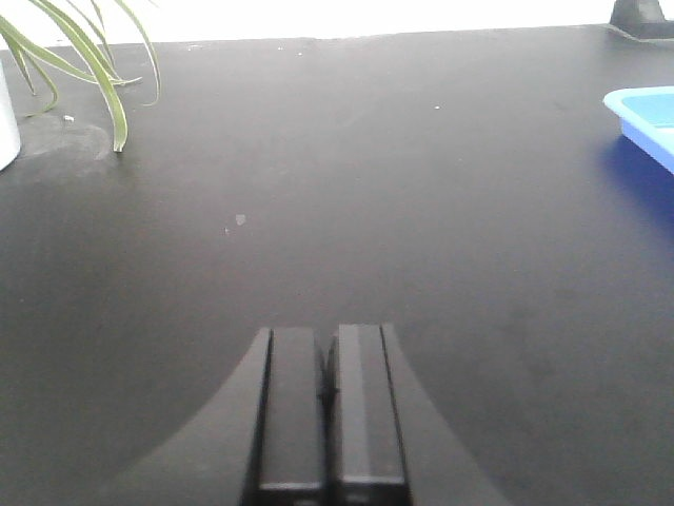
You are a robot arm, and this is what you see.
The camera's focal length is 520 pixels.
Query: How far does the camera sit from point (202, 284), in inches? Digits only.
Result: 13.3
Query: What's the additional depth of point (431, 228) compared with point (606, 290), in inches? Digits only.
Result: 2.3
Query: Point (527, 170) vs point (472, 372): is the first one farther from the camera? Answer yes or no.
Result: Yes.
